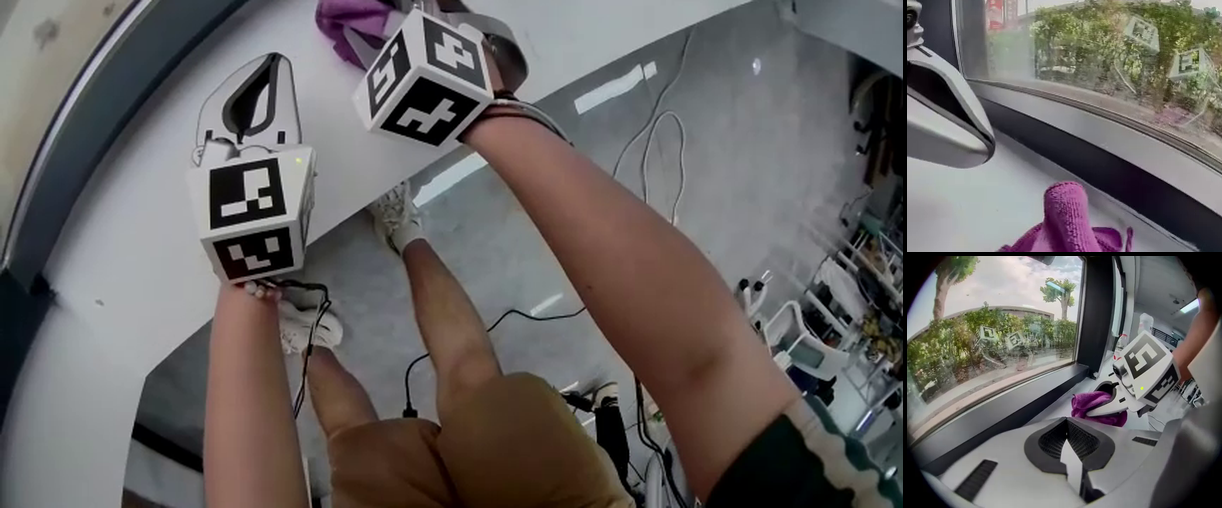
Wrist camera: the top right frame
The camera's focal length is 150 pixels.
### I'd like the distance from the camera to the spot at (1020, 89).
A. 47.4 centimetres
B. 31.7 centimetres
B

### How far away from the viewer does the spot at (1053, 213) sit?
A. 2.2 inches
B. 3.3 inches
B

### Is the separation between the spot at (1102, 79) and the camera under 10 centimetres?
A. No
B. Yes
A

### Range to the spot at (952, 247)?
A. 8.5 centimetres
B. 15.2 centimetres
A

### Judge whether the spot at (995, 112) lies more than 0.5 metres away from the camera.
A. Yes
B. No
B

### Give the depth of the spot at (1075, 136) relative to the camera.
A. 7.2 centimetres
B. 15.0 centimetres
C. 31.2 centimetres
B

